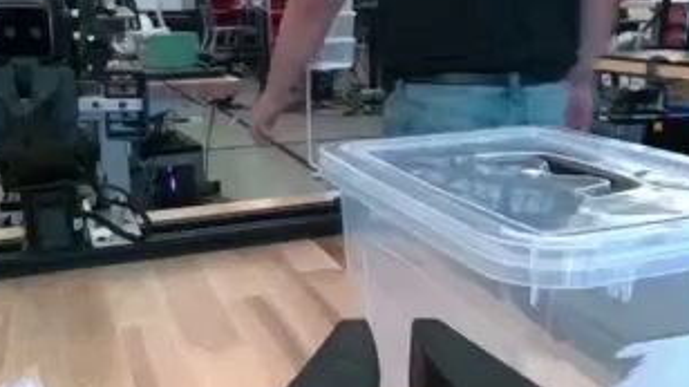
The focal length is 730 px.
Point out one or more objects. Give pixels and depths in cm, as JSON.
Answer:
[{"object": "table", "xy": [180, 343], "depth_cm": 51.4}]

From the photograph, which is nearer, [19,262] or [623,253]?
[623,253]

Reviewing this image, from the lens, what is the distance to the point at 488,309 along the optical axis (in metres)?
0.348

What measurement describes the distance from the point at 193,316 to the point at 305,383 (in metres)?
0.494

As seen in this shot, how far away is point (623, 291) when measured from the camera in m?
0.315

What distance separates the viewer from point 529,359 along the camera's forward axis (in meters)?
0.323

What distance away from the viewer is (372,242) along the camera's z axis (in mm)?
465

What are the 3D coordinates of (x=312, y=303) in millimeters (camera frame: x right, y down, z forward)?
(-26, 88, 577)

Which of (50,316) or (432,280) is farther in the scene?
(50,316)

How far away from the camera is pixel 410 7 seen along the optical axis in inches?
41.87

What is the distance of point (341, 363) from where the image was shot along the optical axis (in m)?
0.087

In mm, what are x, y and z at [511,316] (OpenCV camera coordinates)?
(76, 56, 329)

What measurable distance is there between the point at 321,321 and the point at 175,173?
2322 mm

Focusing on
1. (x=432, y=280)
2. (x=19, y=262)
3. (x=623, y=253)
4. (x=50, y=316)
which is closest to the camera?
(x=623, y=253)

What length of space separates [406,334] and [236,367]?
11.8 cm

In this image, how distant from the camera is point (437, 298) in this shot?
1.315ft

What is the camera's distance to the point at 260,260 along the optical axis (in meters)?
0.666

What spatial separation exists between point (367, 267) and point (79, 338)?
219 millimetres
